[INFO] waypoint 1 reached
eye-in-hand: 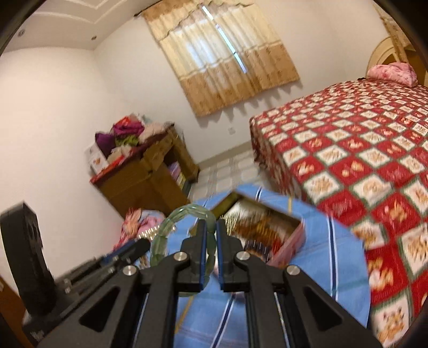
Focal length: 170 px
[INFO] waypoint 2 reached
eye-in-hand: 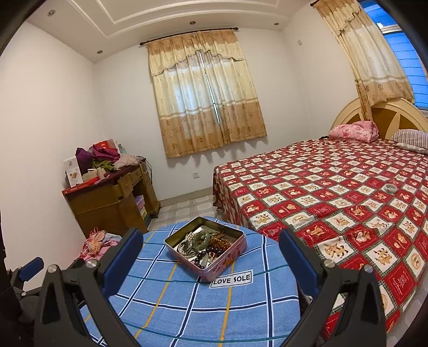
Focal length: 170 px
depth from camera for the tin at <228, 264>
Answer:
approximately 35.2 cm
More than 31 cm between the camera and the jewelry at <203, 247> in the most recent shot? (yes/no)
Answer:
yes
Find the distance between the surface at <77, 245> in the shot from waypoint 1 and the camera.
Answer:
approximately 85.5 cm
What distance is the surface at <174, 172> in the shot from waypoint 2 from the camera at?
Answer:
approximately 234.5 cm
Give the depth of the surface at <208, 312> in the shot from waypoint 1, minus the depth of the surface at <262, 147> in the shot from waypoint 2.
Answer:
-217.1 cm
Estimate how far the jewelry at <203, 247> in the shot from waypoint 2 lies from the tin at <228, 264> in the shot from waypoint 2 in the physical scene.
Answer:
approximately 8.7 cm
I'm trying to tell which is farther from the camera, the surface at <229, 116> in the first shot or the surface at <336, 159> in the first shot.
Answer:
the surface at <229, 116> in the first shot
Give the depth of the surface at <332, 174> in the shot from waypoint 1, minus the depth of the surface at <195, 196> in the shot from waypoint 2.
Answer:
-214.6 cm
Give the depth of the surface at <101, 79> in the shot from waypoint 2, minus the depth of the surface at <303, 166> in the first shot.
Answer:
136.9 cm
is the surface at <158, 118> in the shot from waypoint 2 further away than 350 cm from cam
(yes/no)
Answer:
no
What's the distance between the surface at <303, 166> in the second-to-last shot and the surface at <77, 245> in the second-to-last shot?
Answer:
approximately 142.4 cm
